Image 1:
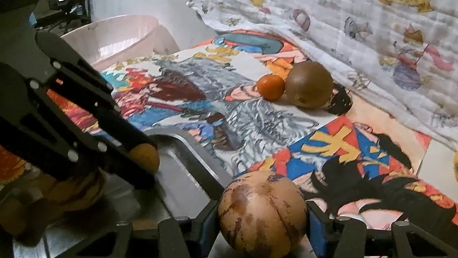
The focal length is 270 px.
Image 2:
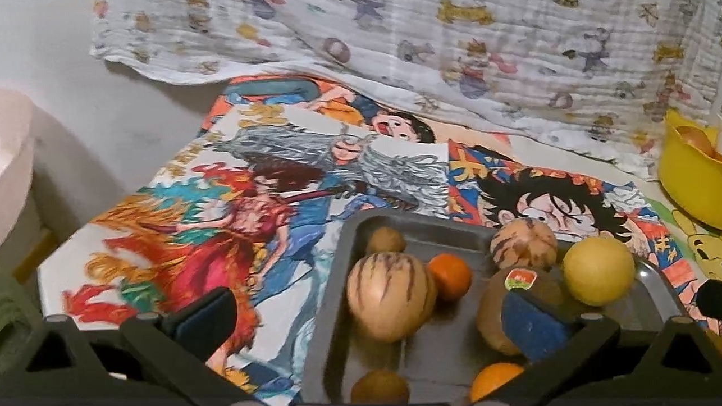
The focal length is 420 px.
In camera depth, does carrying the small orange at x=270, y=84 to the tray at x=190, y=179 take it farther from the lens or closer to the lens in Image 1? Closer
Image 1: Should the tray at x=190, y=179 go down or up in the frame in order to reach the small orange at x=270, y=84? Up
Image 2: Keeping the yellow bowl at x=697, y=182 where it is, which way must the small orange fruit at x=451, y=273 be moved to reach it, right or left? Right
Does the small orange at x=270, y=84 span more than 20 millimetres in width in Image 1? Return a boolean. True
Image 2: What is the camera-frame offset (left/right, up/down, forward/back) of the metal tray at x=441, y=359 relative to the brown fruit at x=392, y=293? Right: 32 millimetres / down: 47 millimetres / forward: 14 millimetres
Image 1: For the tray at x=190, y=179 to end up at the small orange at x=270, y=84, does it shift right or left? Right
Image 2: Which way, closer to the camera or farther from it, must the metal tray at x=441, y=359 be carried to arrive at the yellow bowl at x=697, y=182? Farther
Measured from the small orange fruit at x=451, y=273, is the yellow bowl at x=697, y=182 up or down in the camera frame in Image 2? Up
